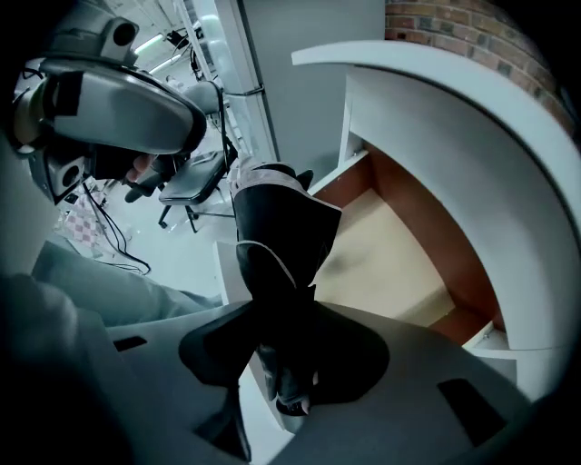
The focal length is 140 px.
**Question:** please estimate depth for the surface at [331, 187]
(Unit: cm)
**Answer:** 20.3 centimetres.

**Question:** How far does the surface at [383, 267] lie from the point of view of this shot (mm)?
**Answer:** 215 millimetres.

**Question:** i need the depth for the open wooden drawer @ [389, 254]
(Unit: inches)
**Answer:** 8.4 inches.

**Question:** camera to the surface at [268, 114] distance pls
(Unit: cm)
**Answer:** 32.2 centimetres.

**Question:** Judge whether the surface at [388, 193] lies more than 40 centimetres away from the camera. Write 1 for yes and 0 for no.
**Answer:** 0

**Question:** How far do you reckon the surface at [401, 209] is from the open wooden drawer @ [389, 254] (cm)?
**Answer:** 8.3 centimetres.

